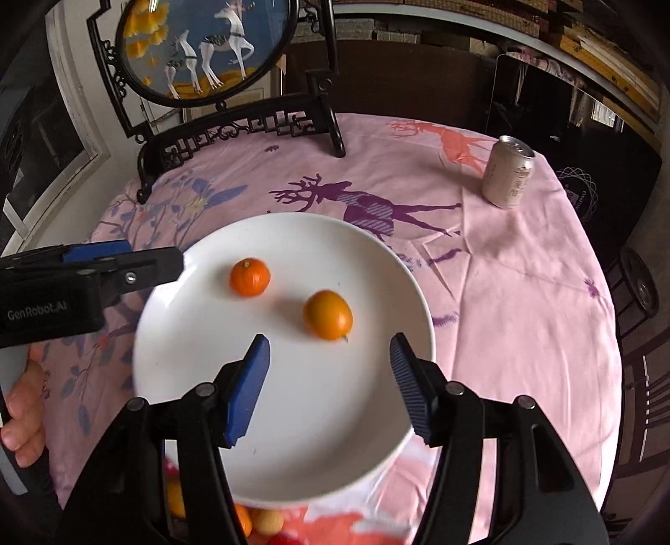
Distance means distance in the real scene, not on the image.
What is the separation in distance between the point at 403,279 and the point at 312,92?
0.343 m

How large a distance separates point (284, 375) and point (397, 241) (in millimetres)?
169

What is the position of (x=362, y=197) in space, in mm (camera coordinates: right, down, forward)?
(38, -95, 310)

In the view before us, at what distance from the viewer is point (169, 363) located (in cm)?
19.4

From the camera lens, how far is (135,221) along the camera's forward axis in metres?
0.346

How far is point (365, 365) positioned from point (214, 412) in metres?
0.143

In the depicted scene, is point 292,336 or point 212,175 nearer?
point 292,336

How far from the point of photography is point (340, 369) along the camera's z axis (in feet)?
0.630

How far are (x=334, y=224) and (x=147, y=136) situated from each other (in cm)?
41.5

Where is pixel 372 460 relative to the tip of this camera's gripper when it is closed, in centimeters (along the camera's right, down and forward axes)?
(2.5, 8.1, 0.1)

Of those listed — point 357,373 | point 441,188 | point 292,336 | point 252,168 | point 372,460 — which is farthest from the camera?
point 252,168

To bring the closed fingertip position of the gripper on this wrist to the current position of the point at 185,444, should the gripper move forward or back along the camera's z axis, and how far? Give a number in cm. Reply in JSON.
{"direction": "back", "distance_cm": 8.1}

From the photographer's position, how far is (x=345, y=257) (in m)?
0.239

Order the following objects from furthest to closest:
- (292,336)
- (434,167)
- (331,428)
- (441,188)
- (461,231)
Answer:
1. (434,167)
2. (441,188)
3. (461,231)
4. (292,336)
5. (331,428)

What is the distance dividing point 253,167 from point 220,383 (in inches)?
14.57

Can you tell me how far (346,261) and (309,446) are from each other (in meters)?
0.161

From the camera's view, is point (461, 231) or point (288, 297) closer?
point (288, 297)

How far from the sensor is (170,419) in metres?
0.063

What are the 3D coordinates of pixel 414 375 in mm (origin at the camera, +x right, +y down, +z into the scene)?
(30, 36, 84)

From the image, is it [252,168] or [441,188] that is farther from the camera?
[252,168]

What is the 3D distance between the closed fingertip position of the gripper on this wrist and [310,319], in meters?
0.064

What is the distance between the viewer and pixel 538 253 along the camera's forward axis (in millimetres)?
235

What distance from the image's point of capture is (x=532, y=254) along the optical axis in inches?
9.22

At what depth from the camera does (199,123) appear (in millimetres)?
349

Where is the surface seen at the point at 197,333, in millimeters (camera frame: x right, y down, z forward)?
(-126, 57, 215)

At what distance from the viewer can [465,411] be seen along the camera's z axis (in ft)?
0.202

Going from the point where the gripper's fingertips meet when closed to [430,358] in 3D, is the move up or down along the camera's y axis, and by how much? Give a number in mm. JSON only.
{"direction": "down", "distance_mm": 23}
